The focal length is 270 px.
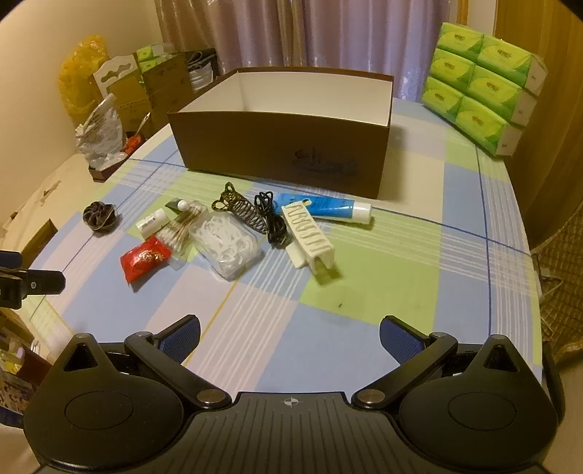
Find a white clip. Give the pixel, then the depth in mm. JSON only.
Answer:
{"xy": [310, 233], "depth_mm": 291}

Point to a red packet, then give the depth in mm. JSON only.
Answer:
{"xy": [144, 257], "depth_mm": 308}

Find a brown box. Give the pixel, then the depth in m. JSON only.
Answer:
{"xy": [281, 146], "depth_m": 0.358}

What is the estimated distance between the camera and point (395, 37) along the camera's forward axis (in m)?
1.01

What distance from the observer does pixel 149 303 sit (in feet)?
0.97

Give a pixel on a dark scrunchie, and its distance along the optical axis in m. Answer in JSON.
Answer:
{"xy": [100, 215], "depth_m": 0.355}

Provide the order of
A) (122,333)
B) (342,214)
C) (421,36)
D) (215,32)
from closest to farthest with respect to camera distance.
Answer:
(122,333) < (342,214) < (421,36) < (215,32)

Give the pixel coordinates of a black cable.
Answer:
(272, 219)

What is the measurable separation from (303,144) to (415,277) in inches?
8.74

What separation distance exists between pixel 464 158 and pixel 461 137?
0.10 meters

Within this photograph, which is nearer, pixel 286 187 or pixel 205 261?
pixel 205 261

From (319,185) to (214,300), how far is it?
22.3cm

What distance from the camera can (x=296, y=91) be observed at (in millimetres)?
511

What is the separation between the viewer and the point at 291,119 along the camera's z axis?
12.53 inches

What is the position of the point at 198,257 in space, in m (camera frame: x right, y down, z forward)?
(-0.118, 0.006, 0.335)

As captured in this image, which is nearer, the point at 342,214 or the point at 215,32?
the point at 342,214

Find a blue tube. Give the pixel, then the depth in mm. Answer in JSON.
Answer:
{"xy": [324, 209], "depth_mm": 351}

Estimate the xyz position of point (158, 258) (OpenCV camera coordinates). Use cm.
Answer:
(-16.8, 0.7, 31.9)

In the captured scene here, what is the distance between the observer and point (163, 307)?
0.29 meters

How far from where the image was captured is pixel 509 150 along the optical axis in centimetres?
41.9

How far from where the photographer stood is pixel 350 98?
0.48 meters

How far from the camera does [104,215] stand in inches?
14.07

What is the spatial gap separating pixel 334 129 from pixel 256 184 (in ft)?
0.53
